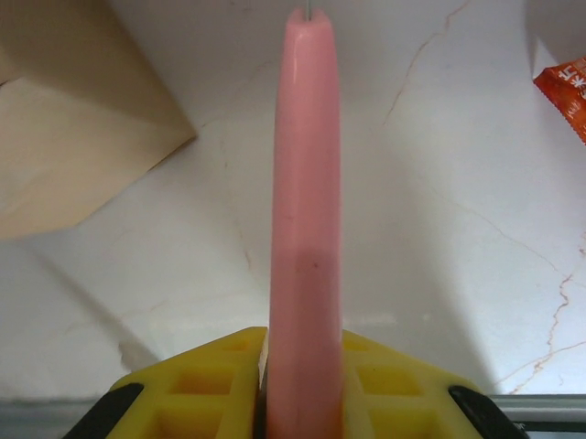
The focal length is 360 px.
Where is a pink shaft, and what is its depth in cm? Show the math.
Pixel: (304, 384)
Opposite edges: (273, 224), (339, 224)
Size in the image = 339 - 273 = 66 px
True size ≈ 1.2 cm
Distance = focal length · true size / size in the image = 360 · 1.2 / 66 = 6.5 cm
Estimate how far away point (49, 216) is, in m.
0.237
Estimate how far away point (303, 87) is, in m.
0.067
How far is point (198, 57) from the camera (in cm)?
27.2
